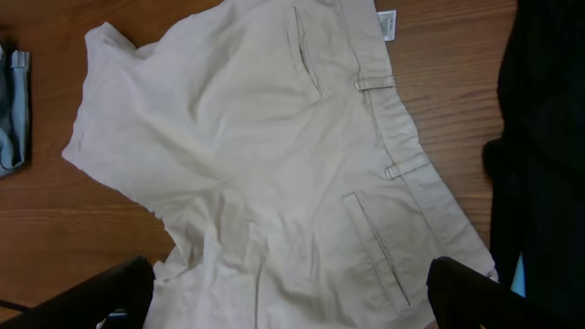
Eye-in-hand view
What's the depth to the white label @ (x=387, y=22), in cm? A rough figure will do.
38 centimeters, roughly.
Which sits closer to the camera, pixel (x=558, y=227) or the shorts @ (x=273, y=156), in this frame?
Looks like pixel (x=558, y=227).
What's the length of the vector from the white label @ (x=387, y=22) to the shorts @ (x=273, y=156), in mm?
The distance is about 227 millimeters.
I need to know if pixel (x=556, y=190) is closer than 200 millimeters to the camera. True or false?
False.
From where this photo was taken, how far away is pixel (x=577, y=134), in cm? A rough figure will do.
27 centimeters, roughly.
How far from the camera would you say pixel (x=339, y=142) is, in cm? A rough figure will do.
Roughly 38 centimeters.
